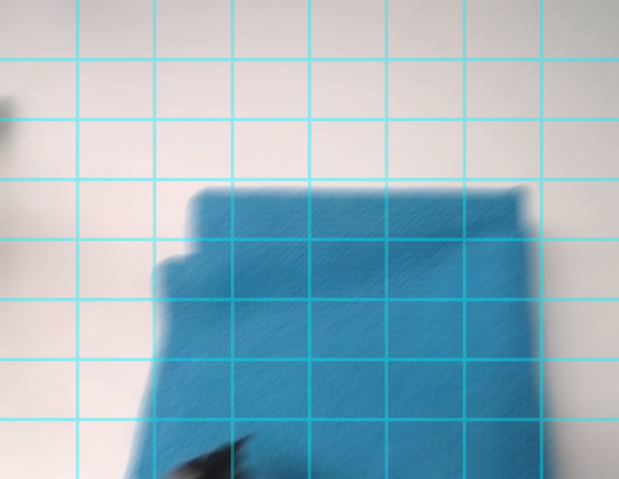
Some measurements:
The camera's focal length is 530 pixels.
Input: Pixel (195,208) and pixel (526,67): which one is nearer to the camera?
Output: Pixel (195,208) is the nearer one.
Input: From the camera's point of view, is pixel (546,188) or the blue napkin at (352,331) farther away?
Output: Probably pixel (546,188).
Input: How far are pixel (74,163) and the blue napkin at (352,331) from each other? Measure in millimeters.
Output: approx 200 mm
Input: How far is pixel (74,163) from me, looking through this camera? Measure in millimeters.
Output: Close to 280 mm.
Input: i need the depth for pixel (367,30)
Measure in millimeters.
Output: 295 mm or so.
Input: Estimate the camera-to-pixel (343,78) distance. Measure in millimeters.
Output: 270 mm from the camera.
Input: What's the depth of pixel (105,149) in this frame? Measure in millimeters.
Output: The camera is 283 mm from pixel (105,149).
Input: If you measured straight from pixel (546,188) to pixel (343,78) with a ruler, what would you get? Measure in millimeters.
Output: It's about 115 mm.
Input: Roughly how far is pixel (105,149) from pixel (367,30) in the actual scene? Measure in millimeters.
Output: ~154 mm
